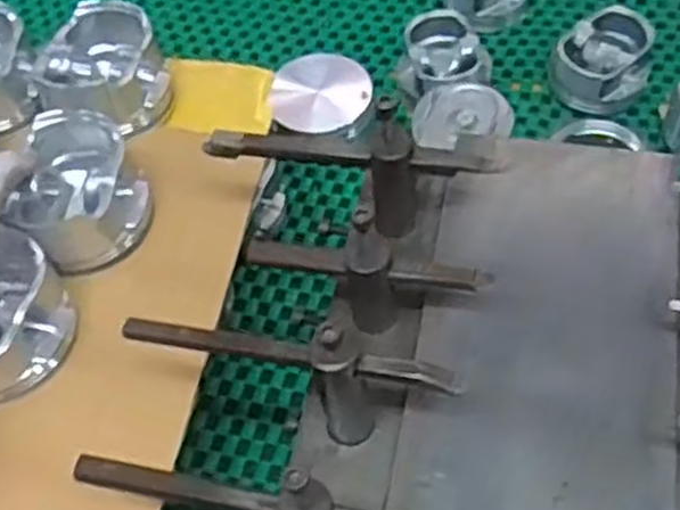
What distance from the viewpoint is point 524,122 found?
2.263ft

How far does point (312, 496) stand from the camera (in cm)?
31.5

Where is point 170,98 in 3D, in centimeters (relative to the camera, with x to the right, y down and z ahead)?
(-10.9, -10.1, 55.7)

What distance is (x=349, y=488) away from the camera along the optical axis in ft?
1.245

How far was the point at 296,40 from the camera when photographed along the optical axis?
769mm

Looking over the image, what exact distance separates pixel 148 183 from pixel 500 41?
37.5 centimetres

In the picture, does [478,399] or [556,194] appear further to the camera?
[556,194]

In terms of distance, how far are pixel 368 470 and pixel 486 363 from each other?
7.6cm

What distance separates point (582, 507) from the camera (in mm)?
352

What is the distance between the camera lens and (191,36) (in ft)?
2.542

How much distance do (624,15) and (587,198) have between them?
296 millimetres

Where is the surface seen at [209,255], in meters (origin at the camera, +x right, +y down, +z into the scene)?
(-0.074, 0.001, 0.487)

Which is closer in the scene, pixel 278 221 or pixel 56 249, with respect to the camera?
pixel 56 249

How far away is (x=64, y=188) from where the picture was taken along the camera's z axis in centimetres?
50.1

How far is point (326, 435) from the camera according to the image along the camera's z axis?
396mm

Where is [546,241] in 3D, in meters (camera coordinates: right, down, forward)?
(0.106, -0.007, 0.432)

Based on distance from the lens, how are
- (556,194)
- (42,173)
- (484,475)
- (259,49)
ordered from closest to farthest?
(484,475)
(556,194)
(42,173)
(259,49)

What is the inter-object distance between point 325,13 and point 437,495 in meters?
0.535

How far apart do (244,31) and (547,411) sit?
1.689 feet

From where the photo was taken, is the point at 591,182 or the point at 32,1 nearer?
the point at 591,182

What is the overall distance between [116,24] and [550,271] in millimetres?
333

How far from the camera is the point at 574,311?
1.343 feet

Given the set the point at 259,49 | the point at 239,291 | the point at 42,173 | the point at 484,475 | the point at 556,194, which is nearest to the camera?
the point at 484,475
